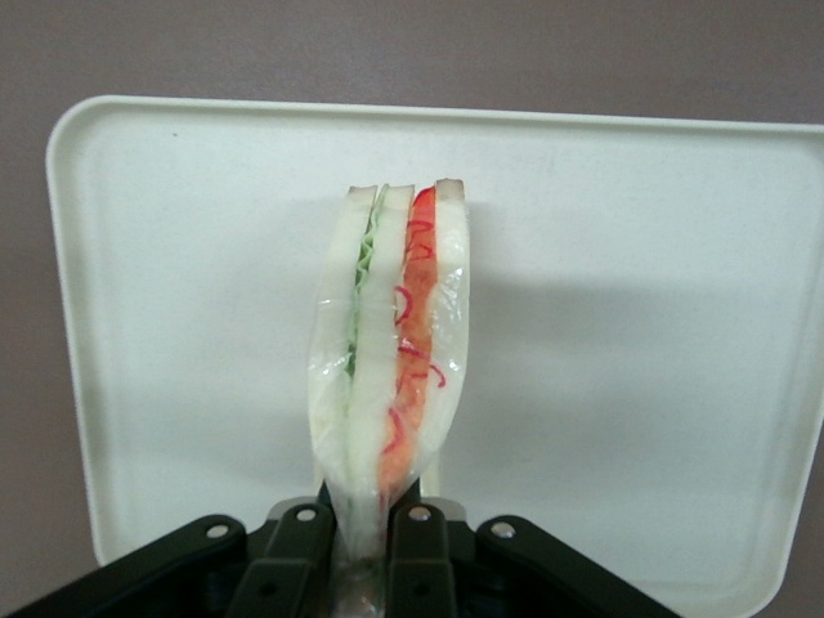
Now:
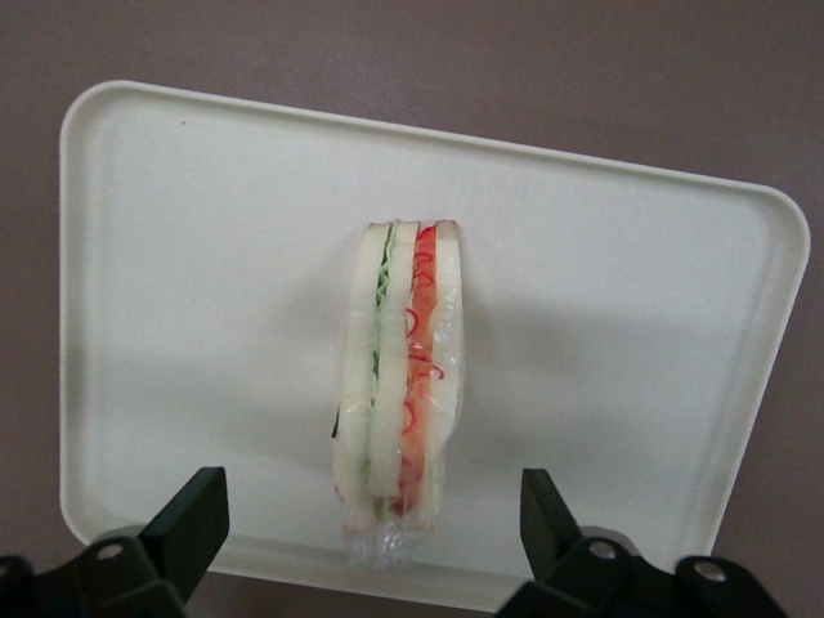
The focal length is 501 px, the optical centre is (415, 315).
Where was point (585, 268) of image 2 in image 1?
[625, 240]
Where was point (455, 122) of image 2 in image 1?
[467, 98]
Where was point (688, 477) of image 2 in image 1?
[760, 454]
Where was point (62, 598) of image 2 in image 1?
on the gripper
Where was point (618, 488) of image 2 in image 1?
[684, 474]
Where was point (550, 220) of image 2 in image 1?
[582, 193]
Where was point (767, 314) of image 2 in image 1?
out of view
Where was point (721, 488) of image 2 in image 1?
[799, 463]
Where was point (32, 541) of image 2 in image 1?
hidden
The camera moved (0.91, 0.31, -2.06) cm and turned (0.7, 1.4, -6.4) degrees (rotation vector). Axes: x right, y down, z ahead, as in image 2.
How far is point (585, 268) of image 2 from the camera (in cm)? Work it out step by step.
In image 1: (625, 240)
Lens distortion: small
Corrected for the turn = (625, 240) rotated by (-0.7, -1.4, 6.4) degrees = (617, 270)
Shift in x = 617 - 585 = 32 px
Pixels from centre = 617 - 415 = 202 px
Depth = (focal length * move right - pixels from centre * move ahead) / shift = (501 * 0.91 - 202 * (-2.06)) / 32 = (455.91 - (-416.12)) / 32 = 872.03 / 32 = 27.3 cm
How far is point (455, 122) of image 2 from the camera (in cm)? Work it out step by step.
In image 1: (467, 98)
Lens distortion: small
Corrected for the turn = (467, 98) rotated by (-0.7, -1.4, 6.4) degrees = (478, 112)
Shift in x = 478 - 455 = 23 px
Pixels from centre = 478 - 415 = 63 px
Depth = (focal length * move right - pixels from centre * move ahead) / shift = (501 * 0.91 - 63 * (-2.06)) / 23 = (455.91 - (-129.78)) / 23 = 585.69 / 23 = 25.5 cm
